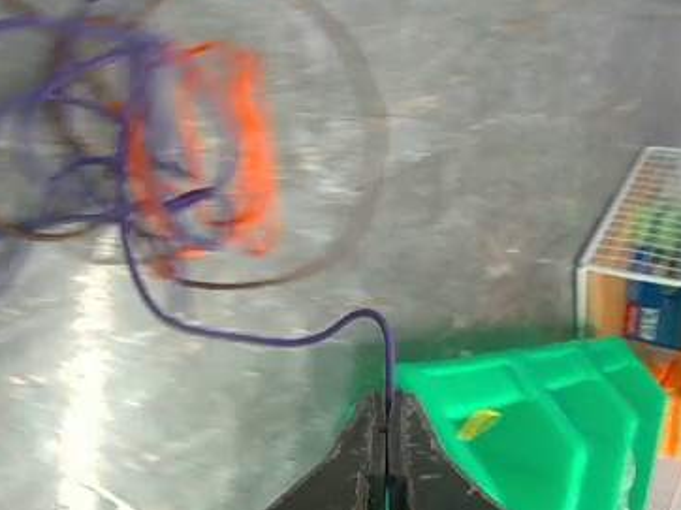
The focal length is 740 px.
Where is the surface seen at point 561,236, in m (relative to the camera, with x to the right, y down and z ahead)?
(0.160, -0.014, 0.527)

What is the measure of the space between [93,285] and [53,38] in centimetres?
6.4

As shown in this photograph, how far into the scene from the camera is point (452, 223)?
0.379 metres

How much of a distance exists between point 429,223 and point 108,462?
7.68 inches

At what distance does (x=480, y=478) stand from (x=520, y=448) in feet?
0.345

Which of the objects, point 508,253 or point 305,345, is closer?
point 305,345

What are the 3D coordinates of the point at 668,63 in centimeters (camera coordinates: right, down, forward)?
(31.8, -18.6, 70.6)

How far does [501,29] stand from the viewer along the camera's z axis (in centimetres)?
39.3

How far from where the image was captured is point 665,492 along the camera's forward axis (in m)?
0.697

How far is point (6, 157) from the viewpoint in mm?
184

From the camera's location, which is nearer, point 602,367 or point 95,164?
point 95,164

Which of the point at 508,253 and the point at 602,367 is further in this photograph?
the point at 602,367

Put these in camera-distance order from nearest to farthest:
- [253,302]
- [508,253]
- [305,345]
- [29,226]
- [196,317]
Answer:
[29,226]
[196,317]
[253,302]
[305,345]
[508,253]

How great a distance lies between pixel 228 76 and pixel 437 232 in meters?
0.159

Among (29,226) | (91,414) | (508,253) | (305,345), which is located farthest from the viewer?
(508,253)

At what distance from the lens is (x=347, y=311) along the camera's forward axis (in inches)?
12.33

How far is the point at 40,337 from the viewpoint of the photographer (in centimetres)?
19.7

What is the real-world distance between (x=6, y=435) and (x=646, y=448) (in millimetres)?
510

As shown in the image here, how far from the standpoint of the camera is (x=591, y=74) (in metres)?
0.525

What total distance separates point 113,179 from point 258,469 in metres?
0.128

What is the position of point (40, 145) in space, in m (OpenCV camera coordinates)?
(-0.074, -0.027, 0.191)

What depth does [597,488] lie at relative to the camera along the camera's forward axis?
18.35 inches

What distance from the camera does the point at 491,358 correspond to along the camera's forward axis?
37.2cm
